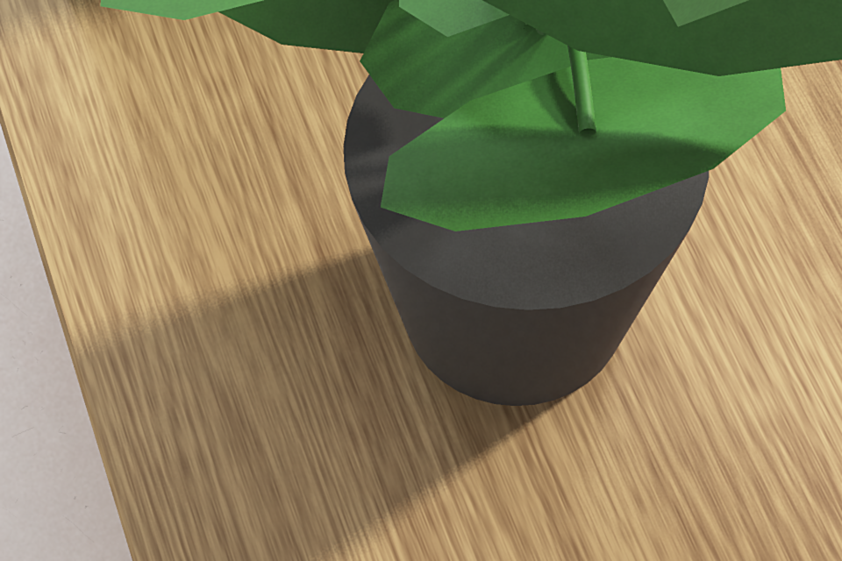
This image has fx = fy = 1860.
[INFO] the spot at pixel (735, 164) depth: 72.8 centimeters.
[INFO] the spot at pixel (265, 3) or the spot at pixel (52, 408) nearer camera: The spot at pixel (265, 3).
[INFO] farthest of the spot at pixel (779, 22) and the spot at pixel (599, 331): The spot at pixel (599, 331).
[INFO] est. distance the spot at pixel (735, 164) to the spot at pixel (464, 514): 18.1 centimeters.
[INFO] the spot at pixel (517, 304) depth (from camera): 57.7 centimeters.
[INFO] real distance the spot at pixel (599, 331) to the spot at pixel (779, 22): 23.1 centimeters.
